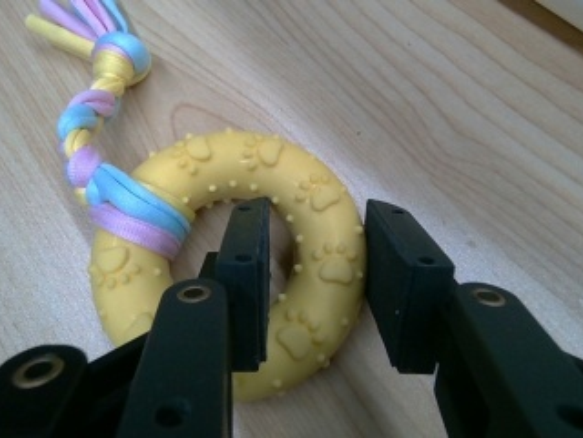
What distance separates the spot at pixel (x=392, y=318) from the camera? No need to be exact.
3 in
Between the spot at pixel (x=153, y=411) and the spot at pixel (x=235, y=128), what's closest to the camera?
the spot at pixel (x=153, y=411)
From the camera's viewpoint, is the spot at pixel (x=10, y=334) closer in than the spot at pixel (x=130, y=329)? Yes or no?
no
